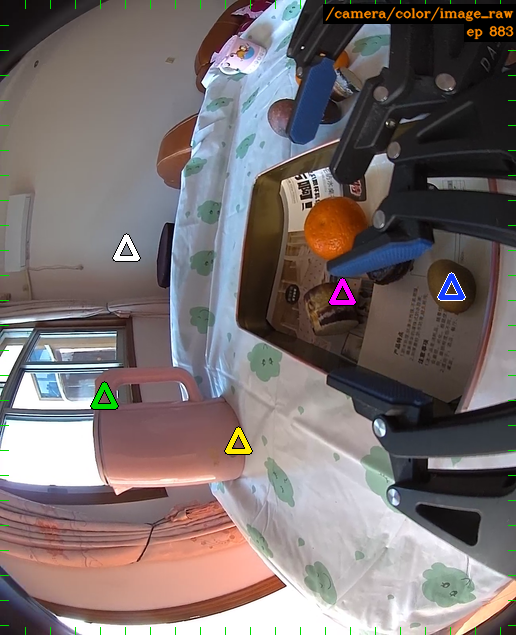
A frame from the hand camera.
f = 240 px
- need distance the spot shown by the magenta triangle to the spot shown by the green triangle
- Approximately 32.7 centimetres
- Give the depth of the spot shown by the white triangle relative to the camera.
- Approximately 205.3 centimetres
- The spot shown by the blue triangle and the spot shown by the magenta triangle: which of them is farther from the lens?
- The spot shown by the magenta triangle
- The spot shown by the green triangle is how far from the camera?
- Approximately 27.1 centimetres
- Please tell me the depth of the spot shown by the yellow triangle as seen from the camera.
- Approximately 31.4 centimetres
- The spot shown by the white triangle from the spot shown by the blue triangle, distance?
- Approximately 261.2 centimetres
